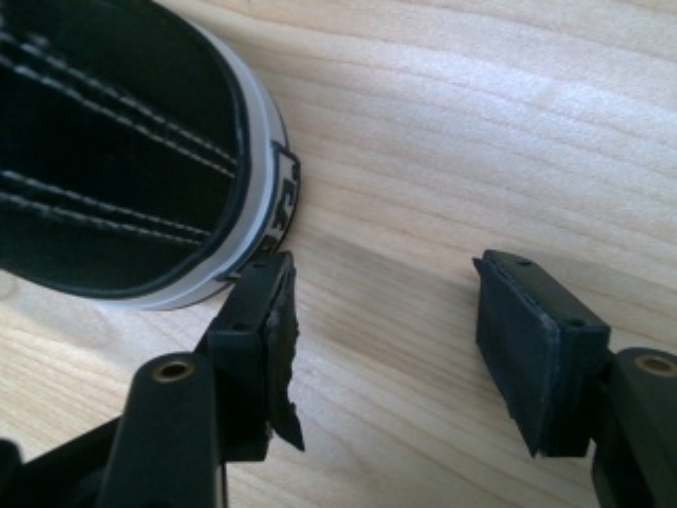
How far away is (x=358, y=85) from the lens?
0.123m

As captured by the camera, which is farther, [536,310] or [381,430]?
[381,430]

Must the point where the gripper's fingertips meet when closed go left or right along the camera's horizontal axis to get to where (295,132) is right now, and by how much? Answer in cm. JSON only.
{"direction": "left", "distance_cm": 2.4}

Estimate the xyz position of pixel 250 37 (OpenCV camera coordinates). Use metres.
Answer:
(-0.025, -0.061, 0.131)

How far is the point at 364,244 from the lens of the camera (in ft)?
0.392

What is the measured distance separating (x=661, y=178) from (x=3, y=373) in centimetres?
18.7

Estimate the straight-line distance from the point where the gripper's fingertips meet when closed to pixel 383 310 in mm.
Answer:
9

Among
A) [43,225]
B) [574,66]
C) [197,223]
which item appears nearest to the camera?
[43,225]

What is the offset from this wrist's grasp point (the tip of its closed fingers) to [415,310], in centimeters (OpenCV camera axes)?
(0.8, 0.8, 0.4)

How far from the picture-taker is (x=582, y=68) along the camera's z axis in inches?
4.38

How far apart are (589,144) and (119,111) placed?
0.102 metres

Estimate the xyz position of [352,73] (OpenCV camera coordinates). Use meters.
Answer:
(0.004, -0.049, 0.123)

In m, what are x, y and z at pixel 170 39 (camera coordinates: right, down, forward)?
(-0.030, -0.039, 0.083)

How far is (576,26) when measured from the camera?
112 mm

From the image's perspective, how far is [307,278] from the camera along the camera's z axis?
0.401 ft

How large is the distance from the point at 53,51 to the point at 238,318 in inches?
1.65

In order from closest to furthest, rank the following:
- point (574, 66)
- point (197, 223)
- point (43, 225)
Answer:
1. point (43, 225)
2. point (197, 223)
3. point (574, 66)

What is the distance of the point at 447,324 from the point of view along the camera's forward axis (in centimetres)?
11.4

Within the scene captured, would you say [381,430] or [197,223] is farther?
[381,430]

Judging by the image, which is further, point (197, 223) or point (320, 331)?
point (320, 331)

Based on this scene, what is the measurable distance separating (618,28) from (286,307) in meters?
0.105

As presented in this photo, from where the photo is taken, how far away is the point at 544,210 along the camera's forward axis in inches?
4.36

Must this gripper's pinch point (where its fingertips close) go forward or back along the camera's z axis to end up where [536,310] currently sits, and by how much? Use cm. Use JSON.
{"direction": "back", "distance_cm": 4.1}

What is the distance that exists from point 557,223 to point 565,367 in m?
0.053

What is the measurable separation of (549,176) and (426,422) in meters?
0.068

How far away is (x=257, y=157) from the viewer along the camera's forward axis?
0.097 m

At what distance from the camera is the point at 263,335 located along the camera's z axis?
0.234ft
